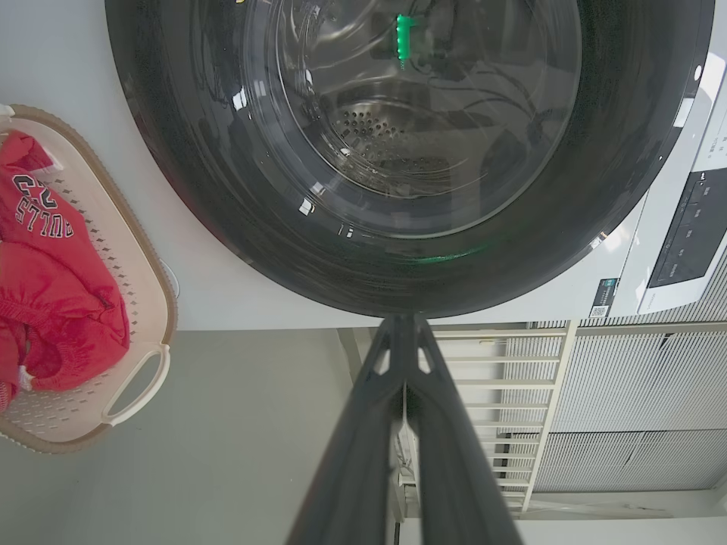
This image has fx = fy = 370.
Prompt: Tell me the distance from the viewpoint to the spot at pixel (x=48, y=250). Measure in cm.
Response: 37.2

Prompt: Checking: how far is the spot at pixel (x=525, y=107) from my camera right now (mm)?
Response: 337

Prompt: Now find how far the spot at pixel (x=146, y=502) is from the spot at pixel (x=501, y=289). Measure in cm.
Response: 64.1

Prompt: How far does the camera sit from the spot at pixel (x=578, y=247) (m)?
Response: 0.359

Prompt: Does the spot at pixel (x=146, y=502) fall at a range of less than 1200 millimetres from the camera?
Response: Yep

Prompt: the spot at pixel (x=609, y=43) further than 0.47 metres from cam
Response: Nope

